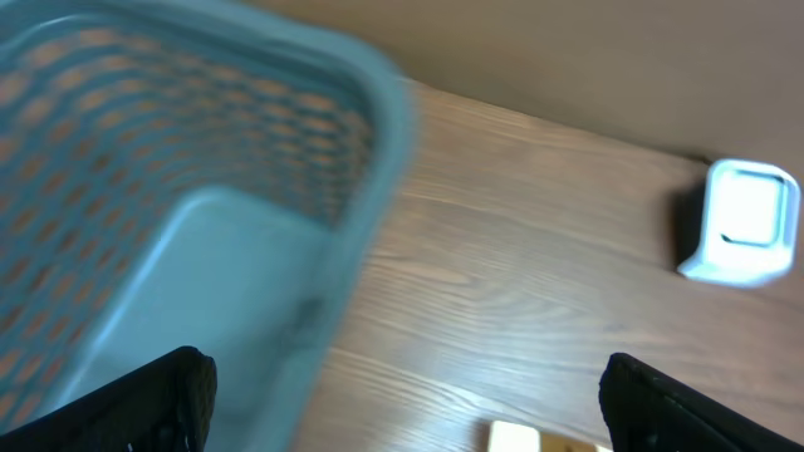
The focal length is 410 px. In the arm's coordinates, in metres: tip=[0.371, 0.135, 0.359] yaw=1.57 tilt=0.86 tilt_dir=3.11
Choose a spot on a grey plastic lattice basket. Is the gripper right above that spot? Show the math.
Grey plastic lattice basket: at (207, 126)
Going straight down, the gripper lands at: (385, 393)
Error right in the image ≈ -0.168 m
Error up in the image ≈ 0.220 m
Image right, in the arm's axes = (cos(yaw), sin(yaw)) = (cos(1.57), sin(1.57)) = (0.001, 1.000)
Image up, in the arm's axes = (-sin(yaw), cos(yaw)) = (-1.000, 0.001)
Move = error right × image right + error up × image up = -0.168 × (0.001, 1.000) + 0.220 × (-1.000, 0.001) = (-0.220, -0.168) m
Target = tip + move = (0.371, 0.135) + (-0.220, -0.168) = (0.151, -0.033) m
Length of the move = √((-0.220)² + (-0.168)²) = 0.277 m
Lined up (within 0.02 m)? 0.277 ≥ 0.02, so no
